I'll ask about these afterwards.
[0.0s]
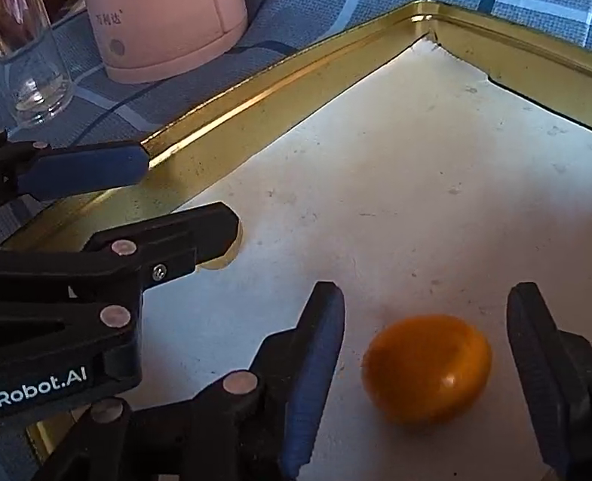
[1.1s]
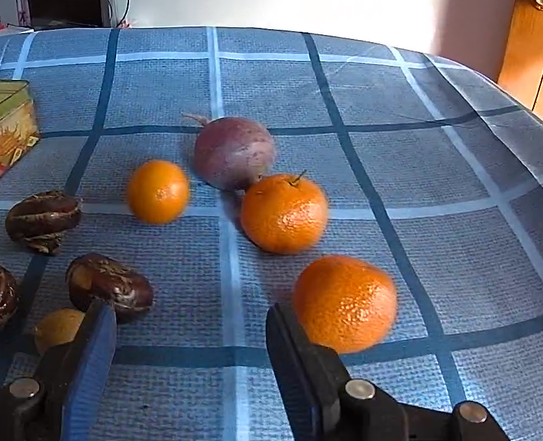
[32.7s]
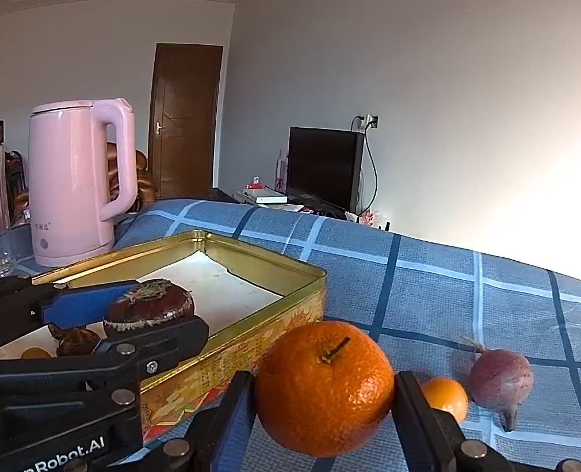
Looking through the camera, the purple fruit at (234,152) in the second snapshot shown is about 23.7 cm away.
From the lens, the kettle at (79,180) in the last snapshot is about 42.0 cm away.
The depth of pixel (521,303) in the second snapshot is 20.6 cm.
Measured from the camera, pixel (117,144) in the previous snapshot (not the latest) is 29.3 cm away.
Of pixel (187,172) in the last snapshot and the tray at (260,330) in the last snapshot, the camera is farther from pixel (187,172) in the last snapshot.
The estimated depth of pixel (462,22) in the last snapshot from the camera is 125.8 cm.
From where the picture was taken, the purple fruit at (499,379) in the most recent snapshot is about 20.0 cm away.
